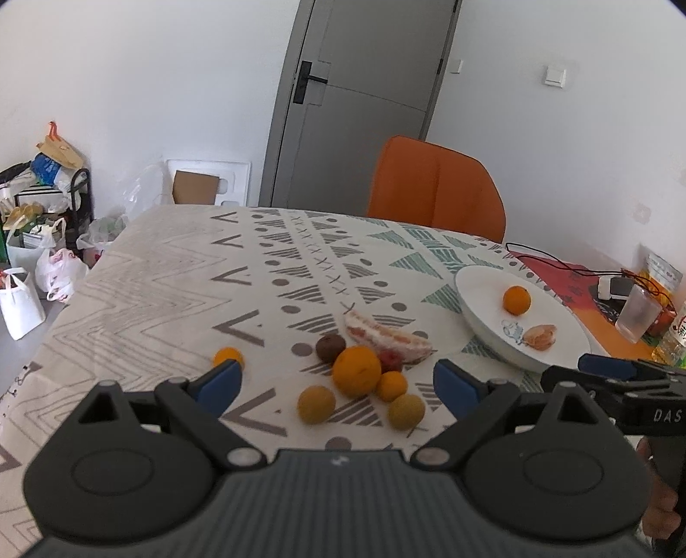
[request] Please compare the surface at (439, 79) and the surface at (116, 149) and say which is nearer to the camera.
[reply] surface at (116, 149)
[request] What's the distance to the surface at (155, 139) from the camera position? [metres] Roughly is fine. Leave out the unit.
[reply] 1.3
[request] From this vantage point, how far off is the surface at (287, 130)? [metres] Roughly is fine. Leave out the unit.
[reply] 1.5
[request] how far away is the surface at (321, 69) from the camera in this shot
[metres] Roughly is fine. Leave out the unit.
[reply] 1.4
